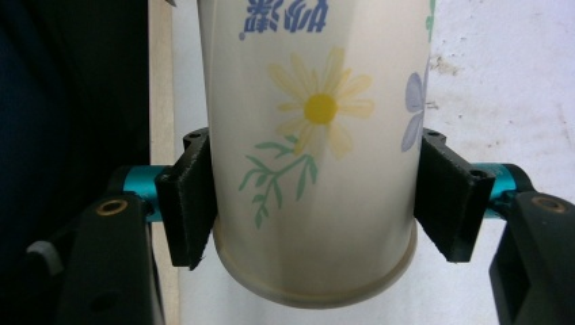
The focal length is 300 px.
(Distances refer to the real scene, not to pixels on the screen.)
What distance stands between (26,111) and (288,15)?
24.1 centimetres

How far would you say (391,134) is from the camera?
72mm

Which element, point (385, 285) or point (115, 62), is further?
point (115, 62)

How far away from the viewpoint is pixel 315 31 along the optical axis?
0.202ft

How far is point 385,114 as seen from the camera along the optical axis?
7.0cm

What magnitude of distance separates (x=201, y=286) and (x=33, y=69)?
21.3 centimetres

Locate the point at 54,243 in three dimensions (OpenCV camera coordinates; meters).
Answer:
(-0.051, 0.018, 0.064)

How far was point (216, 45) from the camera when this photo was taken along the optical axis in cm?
6.9

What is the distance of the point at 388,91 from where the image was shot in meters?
0.068

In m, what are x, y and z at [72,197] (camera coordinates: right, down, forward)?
(-0.186, 0.030, 0.254)

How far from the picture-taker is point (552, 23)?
0.718 feet

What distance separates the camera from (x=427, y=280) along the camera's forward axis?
0.172 metres

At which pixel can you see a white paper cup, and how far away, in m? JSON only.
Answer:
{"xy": [315, 142], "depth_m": 0.068}

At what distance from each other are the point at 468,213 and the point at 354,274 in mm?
33

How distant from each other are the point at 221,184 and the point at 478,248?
0.174 metres

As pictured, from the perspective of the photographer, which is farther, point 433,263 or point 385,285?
point 433,263

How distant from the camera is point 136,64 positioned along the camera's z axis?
0.287 m

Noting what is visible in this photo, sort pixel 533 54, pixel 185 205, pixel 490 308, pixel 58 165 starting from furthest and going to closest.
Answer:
pixel 58 165, pixel 533 54, pixel 490 308, pixel 185 205
